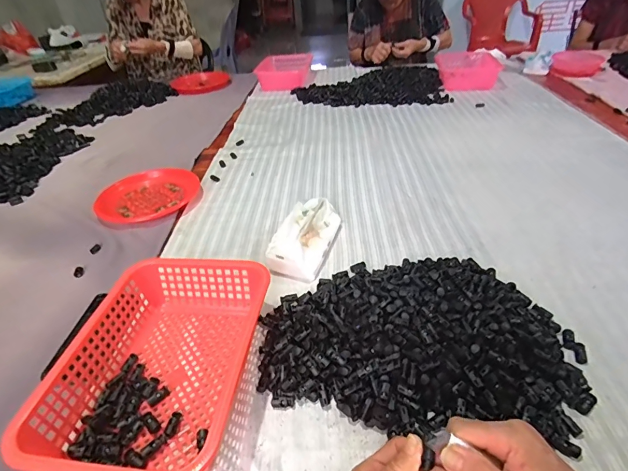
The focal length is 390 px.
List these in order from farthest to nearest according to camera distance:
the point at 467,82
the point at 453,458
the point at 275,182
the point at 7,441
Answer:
the point at 467,82 > the point at 275,182 > the point at 7,441 > the point at 453,458

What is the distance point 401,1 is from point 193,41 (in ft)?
2.843

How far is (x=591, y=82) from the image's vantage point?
132.4cm

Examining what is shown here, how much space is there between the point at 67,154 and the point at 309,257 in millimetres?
903

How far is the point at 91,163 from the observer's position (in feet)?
3.513

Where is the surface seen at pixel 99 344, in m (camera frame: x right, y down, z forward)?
(-0.273, 0.139, 0.496)

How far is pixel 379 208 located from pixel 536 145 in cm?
49.7

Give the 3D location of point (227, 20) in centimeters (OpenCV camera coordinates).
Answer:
(-53.9, -134.3, 245.7)

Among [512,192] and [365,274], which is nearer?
[365,274]

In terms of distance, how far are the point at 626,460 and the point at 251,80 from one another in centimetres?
149.4

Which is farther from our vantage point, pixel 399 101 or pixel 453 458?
pixel 399 101

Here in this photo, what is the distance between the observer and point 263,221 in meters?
0.794

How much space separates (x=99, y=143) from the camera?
119.0cm

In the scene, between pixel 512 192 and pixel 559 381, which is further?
pixel 512 192

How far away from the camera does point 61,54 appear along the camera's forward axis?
2.291 meters

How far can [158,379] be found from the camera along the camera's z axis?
1.658ft

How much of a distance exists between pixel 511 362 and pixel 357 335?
0.594 ft

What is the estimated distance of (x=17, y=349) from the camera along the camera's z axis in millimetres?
577

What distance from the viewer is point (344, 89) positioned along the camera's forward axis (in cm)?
133.1

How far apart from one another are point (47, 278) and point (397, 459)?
65.9 cm

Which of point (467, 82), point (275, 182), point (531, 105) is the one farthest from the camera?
point (467, 82)

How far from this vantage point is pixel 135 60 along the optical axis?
1688 mm

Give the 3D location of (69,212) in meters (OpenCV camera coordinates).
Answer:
(-0.528, -0.049, 0.842)
